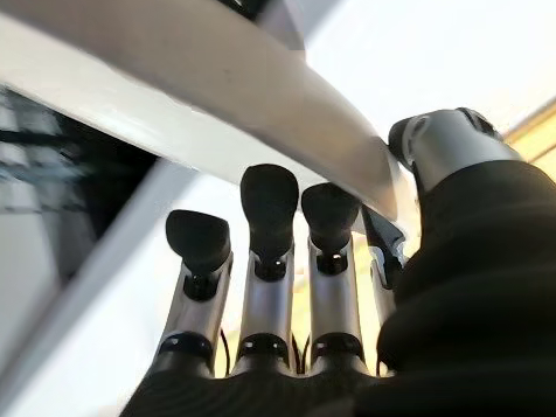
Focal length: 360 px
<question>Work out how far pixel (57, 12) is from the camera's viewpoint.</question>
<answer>Roughly 65 millimeters.</answer>
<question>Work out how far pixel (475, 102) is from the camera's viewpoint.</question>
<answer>Roughly 402 millimeters.</answer>
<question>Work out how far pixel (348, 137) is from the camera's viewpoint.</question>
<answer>Roughly 86 millimeters.</answer>
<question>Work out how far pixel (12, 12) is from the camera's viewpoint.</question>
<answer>Roughly 64 millimeters.</answer>
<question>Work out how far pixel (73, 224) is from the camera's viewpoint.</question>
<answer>Roughly 444 millimeters.</answer>
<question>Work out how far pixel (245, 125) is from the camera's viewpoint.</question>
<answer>Roughly 74 millimeters.</answer>
